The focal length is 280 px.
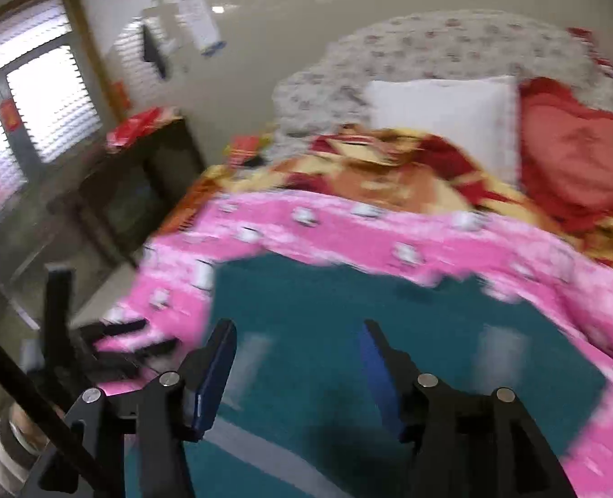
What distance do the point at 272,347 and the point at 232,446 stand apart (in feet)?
0.34

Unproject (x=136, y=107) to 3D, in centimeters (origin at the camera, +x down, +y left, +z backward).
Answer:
(-113.3, 133.2, -169.5)

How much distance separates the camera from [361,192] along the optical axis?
55.9 centimetres

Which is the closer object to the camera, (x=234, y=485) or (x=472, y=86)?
(x=234, y=485)

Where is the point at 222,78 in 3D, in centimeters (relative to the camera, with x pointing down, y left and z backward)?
(-92.5, 44.5, -125.6)

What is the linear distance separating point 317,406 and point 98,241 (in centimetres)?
236.2

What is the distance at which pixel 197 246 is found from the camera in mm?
407

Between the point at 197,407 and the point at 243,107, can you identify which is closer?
the point at 197,407

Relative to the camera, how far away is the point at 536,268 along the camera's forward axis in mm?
279

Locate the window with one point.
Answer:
(8, 99)

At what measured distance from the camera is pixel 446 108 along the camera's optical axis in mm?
536

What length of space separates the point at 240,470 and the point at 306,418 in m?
0.08

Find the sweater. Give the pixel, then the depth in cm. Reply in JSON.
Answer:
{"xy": [325, 303], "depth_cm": 25.7}

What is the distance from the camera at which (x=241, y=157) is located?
1312mm

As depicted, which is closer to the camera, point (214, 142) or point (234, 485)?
point (234, 485)

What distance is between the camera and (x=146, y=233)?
2.17 m

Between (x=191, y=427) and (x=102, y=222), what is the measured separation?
166.5 centimetres

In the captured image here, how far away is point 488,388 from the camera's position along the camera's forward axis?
147 mm

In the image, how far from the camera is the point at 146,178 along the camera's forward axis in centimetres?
214.3
